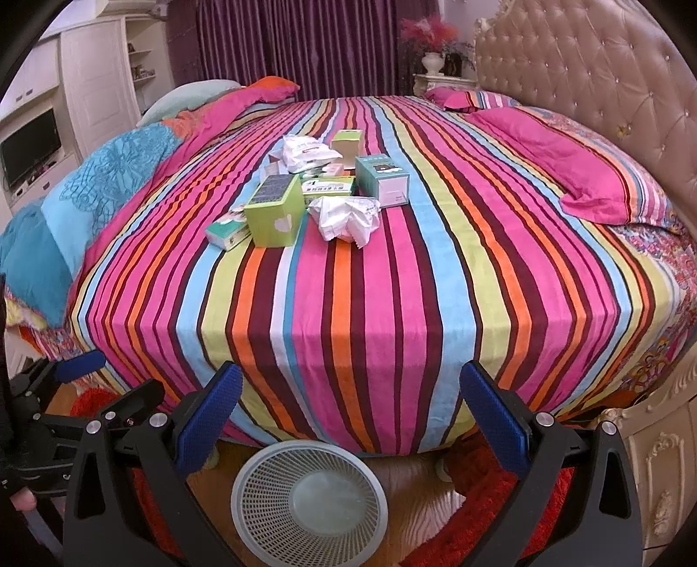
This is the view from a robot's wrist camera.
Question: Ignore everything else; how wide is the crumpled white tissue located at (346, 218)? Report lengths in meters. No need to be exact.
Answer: 0.05 meters

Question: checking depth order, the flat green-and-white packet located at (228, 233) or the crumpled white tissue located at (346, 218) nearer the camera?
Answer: The crumpled white tissue

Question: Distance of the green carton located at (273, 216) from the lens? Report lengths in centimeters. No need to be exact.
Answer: 27 centimeters

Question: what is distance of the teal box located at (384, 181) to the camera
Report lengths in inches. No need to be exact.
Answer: 12 inches

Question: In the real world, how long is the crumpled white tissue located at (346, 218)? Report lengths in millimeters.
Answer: 66 millimeters

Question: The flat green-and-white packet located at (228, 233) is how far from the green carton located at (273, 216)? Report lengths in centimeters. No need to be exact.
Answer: 7 centimeters

